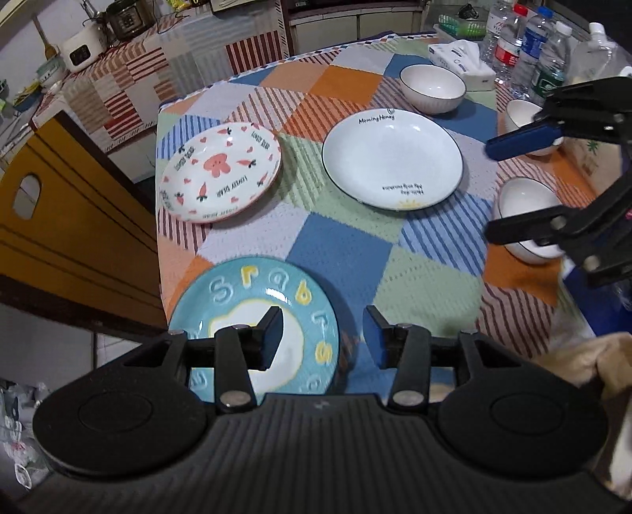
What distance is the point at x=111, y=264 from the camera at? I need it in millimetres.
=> 499
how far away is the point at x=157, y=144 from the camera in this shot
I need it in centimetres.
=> 51.4
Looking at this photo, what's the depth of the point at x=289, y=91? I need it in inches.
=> 21.0
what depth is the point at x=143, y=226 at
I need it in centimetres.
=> 63.8
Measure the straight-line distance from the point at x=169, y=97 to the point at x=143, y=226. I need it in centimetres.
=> 89.3
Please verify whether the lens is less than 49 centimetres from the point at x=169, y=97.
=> nope
